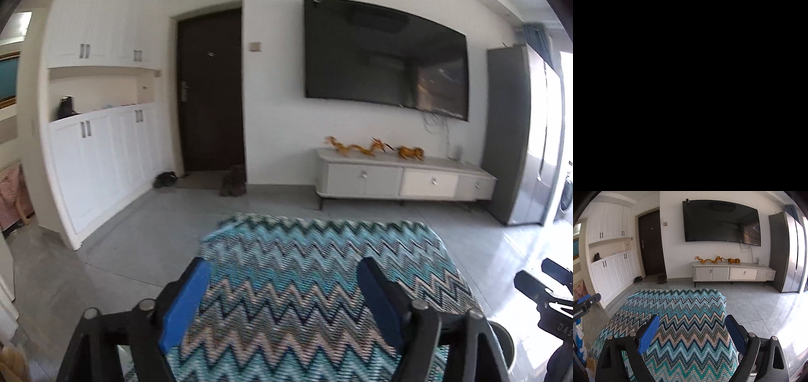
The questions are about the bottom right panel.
Query: From the camera's point of view, which is nearer: the dark door near 651,245 or the wall TV near 721,222?
Result: The wall TV
Query: What distance is there between the spot at 665,329 and the white TV cabinet near 733,273 in inches? Roughly is fine. Write numbers in words.
Result: Fifty-eight inches
Query: Which one's nearer, the white TV cabinet near 733,273 or the spot at 654,300?
Result: The spot at 654,300
